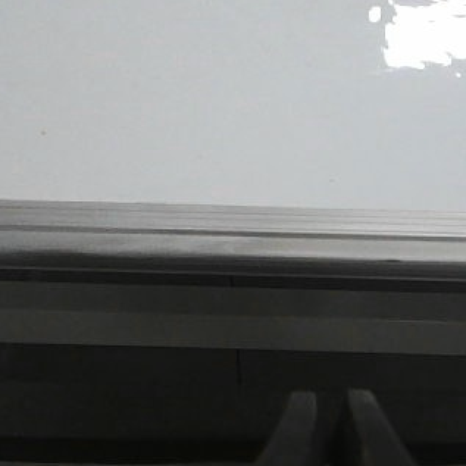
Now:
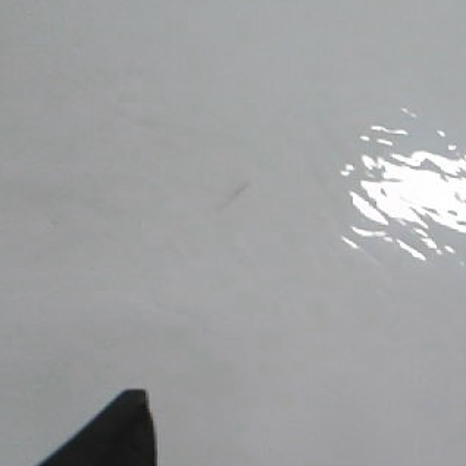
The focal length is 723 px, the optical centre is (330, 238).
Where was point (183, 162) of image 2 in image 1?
out of view
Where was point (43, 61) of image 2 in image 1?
out of view
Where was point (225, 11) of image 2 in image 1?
out of view
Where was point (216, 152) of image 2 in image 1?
out of view
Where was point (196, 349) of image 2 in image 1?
[220, 23]
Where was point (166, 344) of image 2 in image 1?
[189, 22]
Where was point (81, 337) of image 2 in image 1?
[103, 24]
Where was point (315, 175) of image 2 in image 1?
out of view
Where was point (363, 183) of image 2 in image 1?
out of view
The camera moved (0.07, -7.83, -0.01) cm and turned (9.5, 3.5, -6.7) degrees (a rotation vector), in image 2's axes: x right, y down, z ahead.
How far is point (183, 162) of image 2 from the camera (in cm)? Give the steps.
In image 1: out of view, so can't triangulate
Depth by eye ~ 28.4 cm
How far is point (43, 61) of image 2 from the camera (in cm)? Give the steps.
In image 1: out of view, so can't triangulate
Depth by eye ~ 29.3 cm
